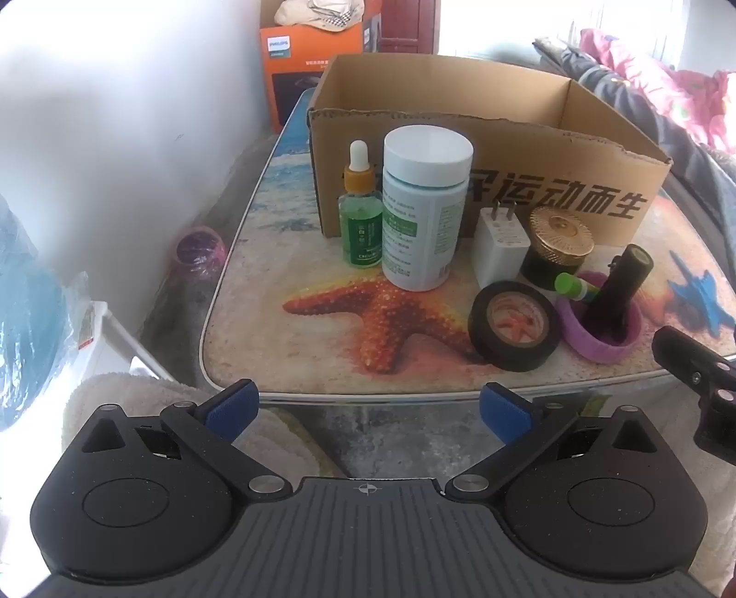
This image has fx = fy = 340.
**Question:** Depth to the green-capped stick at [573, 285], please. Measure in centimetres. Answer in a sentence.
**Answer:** The green-capped stick at [573, 285] lies at roughly 19.4 cm from the camera.

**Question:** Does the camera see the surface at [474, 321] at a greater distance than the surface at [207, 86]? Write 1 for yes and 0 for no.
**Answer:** 0

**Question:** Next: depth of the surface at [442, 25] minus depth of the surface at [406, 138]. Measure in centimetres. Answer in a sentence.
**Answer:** Subtracting the depth of the surface at [406, 138] from that of the surface at [442, 25] gives 127.0 cm.

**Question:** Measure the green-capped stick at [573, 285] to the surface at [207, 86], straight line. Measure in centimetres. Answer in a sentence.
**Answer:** The 3D distance between the green-capped stick at [573, 285] and the surface at [207, 86] comes to 119.8 cm.

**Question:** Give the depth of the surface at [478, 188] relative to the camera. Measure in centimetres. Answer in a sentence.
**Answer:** The surface at [478, 188] lies at roughly 23.4 cm from the camera.

